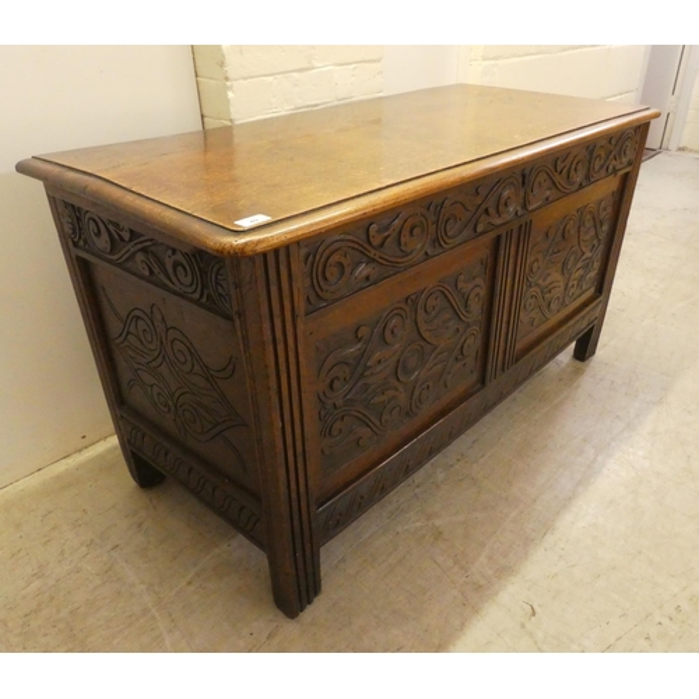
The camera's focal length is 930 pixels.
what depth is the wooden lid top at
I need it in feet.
approx. 5.1 feet

